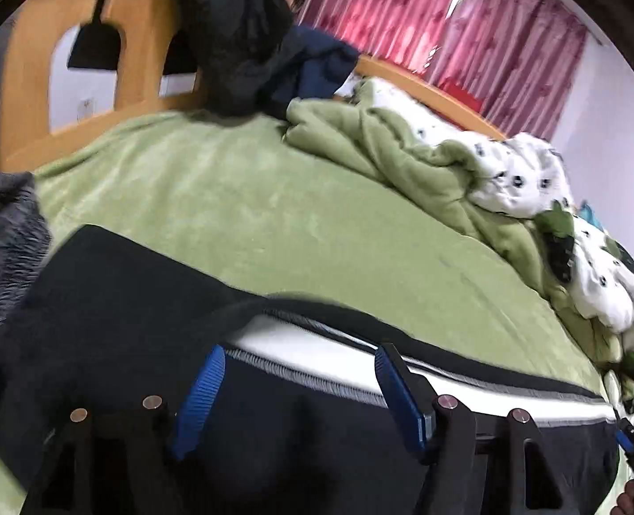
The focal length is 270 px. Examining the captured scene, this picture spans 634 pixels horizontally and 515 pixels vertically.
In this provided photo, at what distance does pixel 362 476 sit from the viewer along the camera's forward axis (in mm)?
134

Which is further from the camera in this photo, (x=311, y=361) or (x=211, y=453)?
(x=311, y=361)

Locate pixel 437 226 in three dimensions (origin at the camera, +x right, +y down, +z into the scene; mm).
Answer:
(236, -64, 495)

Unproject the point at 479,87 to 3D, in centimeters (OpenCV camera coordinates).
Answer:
(126.6, -133.2, 151.6)

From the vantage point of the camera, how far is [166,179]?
12.01 inches

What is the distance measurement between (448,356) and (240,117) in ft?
2.068

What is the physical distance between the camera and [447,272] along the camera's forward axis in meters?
0.381

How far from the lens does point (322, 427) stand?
0.153 m

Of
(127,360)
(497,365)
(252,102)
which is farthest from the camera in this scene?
(252,102)

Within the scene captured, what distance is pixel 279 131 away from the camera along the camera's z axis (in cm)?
58.5

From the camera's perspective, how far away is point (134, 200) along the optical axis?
0.845 ft

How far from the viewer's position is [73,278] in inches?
5.66

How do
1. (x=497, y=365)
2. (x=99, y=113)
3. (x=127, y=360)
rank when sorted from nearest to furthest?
(x=127, y=360) → (x=497, y=365) → (x=99, y=113)

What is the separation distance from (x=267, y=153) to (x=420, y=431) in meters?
0.488

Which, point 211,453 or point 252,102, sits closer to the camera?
point 211,453

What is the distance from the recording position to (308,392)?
168 millimetres

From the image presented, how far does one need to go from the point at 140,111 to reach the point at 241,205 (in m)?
0.320

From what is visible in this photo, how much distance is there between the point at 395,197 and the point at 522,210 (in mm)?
303

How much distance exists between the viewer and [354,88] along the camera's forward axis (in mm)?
656

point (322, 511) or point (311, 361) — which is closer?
point (322, 511)

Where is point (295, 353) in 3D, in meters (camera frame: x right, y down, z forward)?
(-0.015, 0.069, 0.188)

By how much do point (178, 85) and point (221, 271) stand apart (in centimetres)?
50.8

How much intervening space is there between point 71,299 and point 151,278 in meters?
0.069
